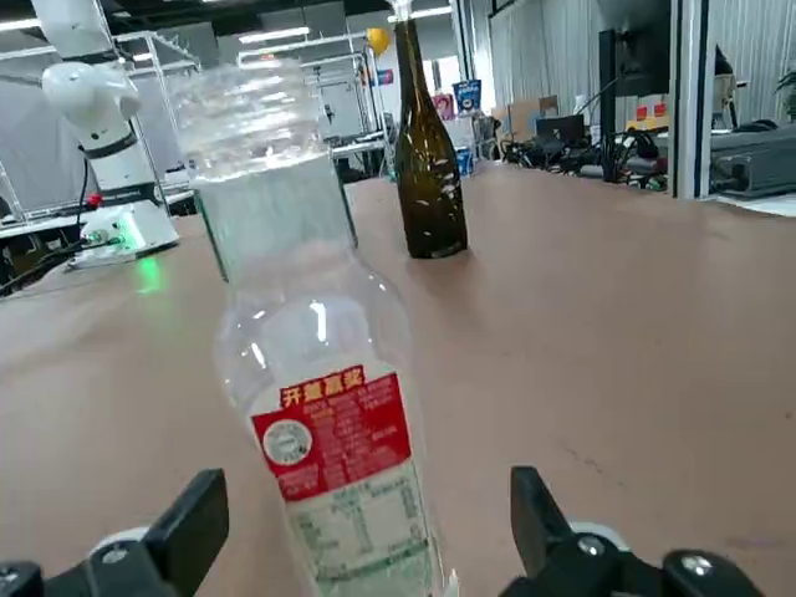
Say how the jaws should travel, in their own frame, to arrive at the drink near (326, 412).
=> Estimate: 0.4in left, 1.1in up and 1.0in back.
